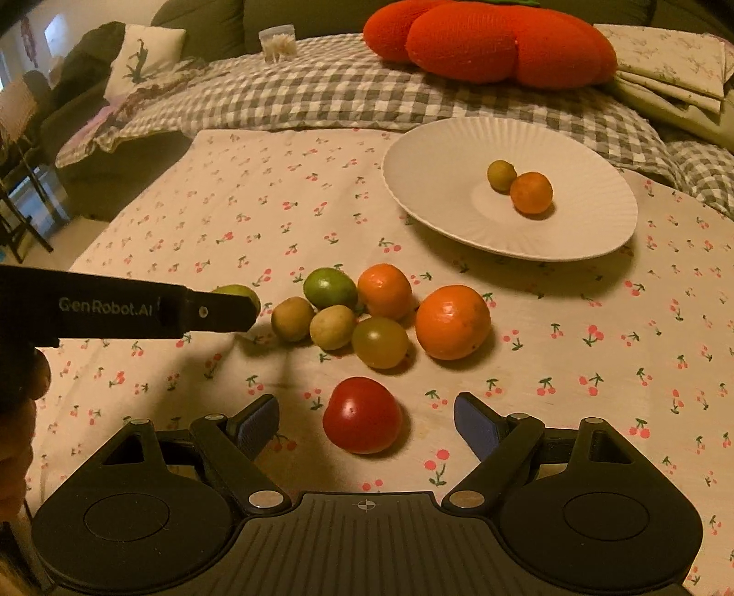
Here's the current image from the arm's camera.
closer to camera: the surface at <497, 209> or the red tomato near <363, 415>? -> The red tomato near <363, 415> is the nearer one.
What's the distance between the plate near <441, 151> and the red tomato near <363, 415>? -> approx 25.7 centimeters
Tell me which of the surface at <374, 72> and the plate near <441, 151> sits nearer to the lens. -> The plate near <441, 151>.
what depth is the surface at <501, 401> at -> It's about 17.3 centimeters away.
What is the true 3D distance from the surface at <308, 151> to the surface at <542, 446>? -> 39.5 centimeters or so.
